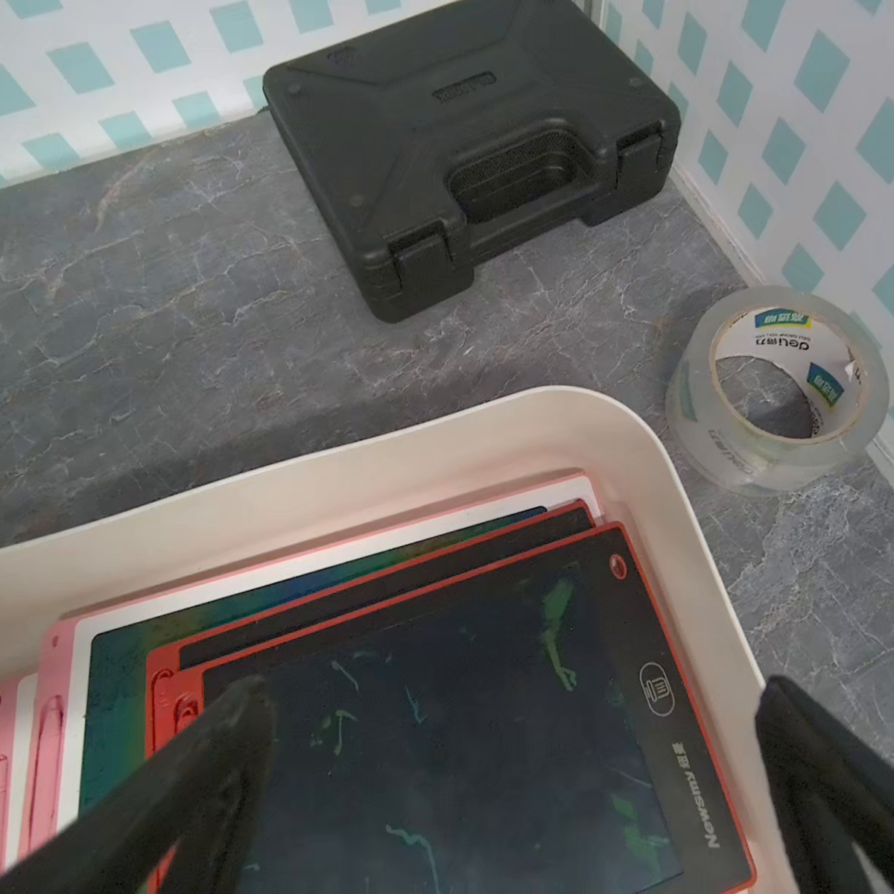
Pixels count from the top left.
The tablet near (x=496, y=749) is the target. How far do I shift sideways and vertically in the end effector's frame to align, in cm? The in-plane displacement from the gripper axis to the tablet near (x=496, y=749) amounts to 1.1 centimetres to the left and 12.4 centimetres down.
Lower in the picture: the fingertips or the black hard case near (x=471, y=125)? In the picture, the fingertips appear lower than the black hard case near (x=471, y=125).
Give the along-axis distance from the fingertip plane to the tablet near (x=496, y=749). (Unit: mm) 76 millimetres in the pointing direction.
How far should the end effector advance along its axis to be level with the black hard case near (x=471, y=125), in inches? Looks like 12.1 inches.
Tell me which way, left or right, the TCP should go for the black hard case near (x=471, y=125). Left, no doubt.
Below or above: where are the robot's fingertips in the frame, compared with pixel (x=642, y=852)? The robot's fingertips appear above pixel (x=642, y=852) in the frame.
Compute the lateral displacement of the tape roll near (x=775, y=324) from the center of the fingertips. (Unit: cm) Looks like 15.0 centimetres to the right.
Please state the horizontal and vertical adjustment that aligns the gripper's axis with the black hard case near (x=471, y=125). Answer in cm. Move 3.3 centimetres to the left and 11.0 centimetres up.
